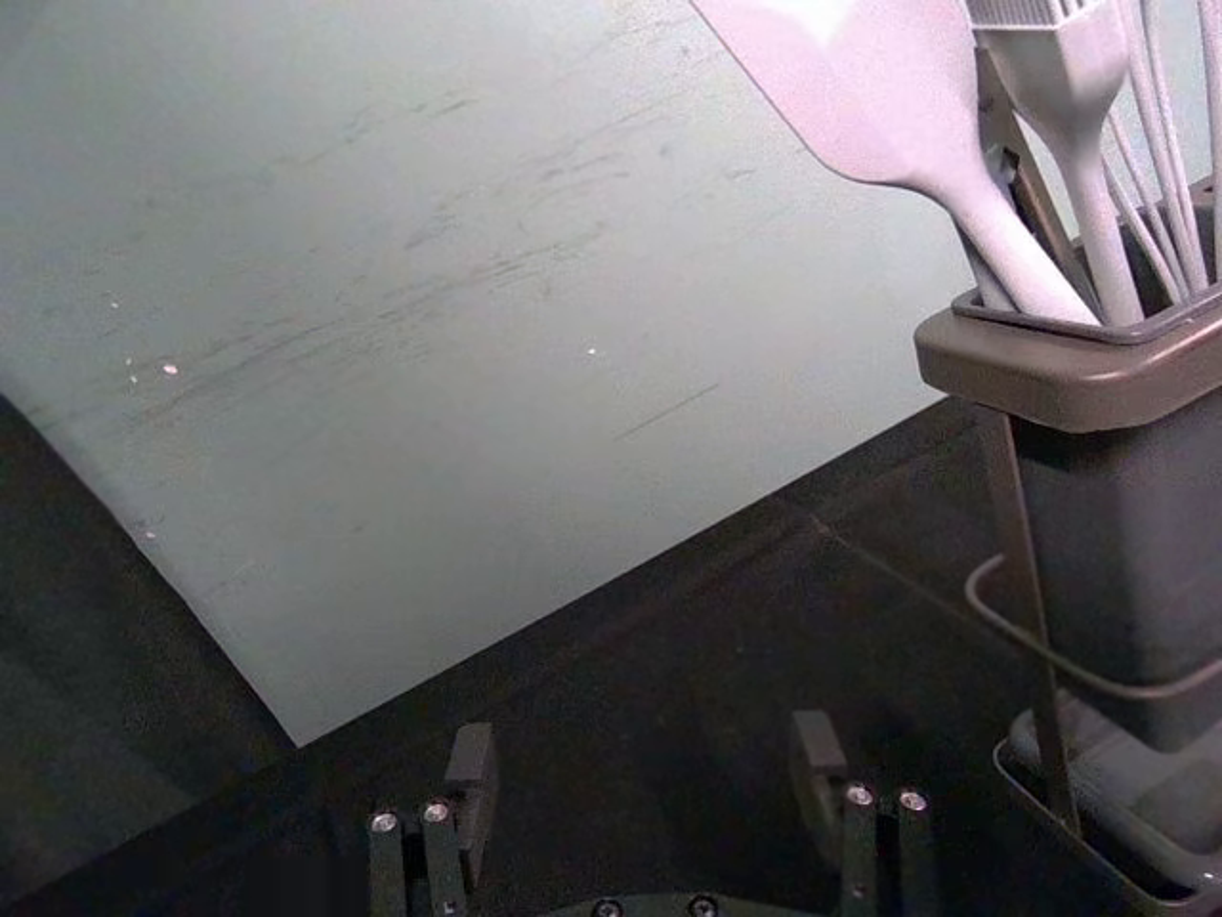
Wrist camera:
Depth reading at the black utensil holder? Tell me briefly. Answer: 20.2 centimetres from the camera.
